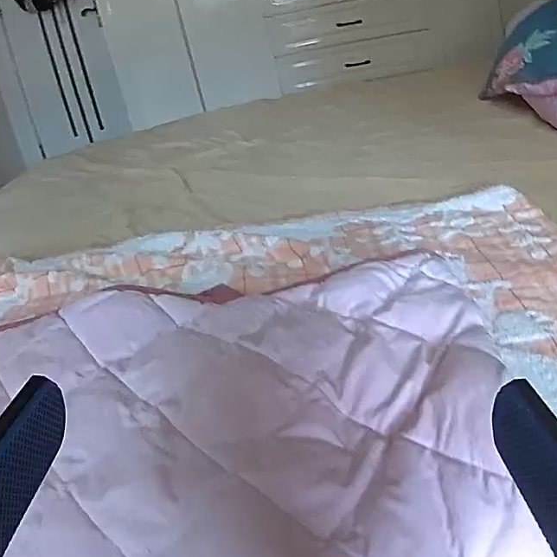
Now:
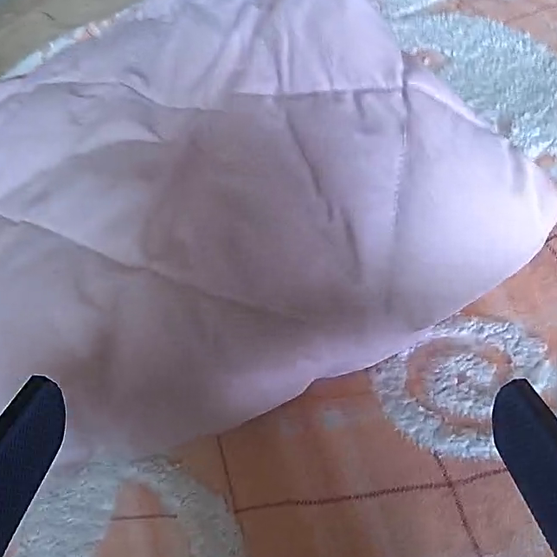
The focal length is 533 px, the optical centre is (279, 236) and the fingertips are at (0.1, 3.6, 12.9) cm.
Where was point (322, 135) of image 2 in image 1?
[459, 495]
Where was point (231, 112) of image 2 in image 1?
[399, 448]
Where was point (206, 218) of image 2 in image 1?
[379, 526]
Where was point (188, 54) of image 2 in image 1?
[370, 381]
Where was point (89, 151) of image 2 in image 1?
[291, 438]
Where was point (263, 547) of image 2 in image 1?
out of view
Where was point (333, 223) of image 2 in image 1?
[453, 550]
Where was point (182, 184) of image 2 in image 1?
[365, 499]
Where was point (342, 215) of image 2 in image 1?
[459, 547]
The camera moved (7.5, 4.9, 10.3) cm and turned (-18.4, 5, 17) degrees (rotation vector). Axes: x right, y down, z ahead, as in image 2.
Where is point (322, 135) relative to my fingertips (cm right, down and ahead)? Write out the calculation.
Match in image 1: (459, 495)
Lens distortion: too large to triangulate
Depth: about 15.0 cm
Right of the camera = (x - centre x) * depth / focal length = (322 - 279) * 15.0 / 533 = 1.2 cm
Down from the camera = (y - centre y) * depth / focal length = (135 - 236) * 15.0 / 533 = -2.8 cm
From the fingertips = (right, down, depth) - fingertips = (1.2, -2.8, 15.0) - (0.1, 3.6, 12.9) = (1.1, -6.4, 2.1) cm
Would closing now pinch that exact spot? no
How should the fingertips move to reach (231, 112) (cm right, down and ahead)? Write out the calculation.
Match in image 1: (399, 448)
Lens distortion: too large to triangulate
Depth: about 17.8 cm
Right of the camera: about -1.6 cm
Down from the camera: about -4.3 cm
From the fingertips = (right, down, depth) - fingertips = (-1.6, -4.3, 17.8) - (0.1, 3.6, 12.9) = (-1.7, -7.9, 4.9) cm
Would closing now pinch that exact spot? no
